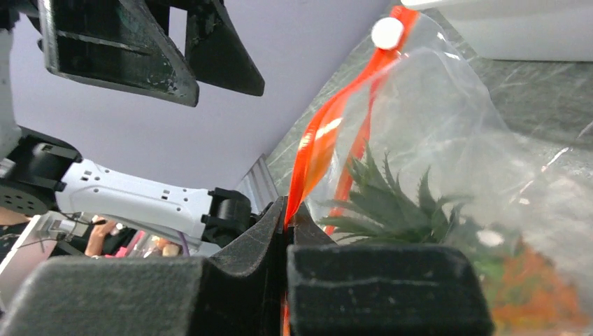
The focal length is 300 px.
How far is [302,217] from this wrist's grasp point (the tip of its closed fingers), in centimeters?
3.3

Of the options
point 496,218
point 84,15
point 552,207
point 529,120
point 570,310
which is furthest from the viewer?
point 529,120

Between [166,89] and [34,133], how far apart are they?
0.372 meters

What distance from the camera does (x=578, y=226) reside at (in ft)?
0.819

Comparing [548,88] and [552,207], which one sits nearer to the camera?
[552,207]

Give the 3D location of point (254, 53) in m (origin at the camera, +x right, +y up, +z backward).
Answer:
(-0.103, 0.247, -0.662)

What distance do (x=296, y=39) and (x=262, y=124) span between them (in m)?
0.211

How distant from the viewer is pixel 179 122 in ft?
2.242

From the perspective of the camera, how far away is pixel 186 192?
455 millimetres

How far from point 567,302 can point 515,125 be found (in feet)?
0.595

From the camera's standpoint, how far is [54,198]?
0.390 m

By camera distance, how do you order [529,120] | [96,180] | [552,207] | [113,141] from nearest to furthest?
[552,207]
[529,120]
[96,180]
[113,141]

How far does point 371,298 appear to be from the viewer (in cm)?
3.1

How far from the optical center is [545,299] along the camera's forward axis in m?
0.242

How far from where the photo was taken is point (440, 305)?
3.0cm

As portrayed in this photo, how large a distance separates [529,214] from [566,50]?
0.168 meters

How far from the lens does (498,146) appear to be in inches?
13.07

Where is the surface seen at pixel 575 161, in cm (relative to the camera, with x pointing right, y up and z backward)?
(24.8, 0.5, -27.2)

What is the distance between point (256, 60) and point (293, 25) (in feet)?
0.358

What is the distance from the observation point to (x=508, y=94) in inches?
13.91

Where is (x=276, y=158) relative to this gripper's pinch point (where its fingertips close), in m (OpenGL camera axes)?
(-0.055, 0.038, -0.579)

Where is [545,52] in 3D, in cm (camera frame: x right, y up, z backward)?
(25.8, 12.0, -31.8)

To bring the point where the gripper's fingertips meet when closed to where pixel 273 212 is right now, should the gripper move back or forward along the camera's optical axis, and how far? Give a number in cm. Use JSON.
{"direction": "back", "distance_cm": 2.5}

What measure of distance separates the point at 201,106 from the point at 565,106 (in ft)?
2.053

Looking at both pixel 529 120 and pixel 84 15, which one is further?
pixel 529 120

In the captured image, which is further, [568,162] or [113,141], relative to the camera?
[113,141]

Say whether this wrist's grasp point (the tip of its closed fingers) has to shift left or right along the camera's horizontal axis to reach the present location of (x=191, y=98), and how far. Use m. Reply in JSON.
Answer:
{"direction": "left", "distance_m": 0.054}
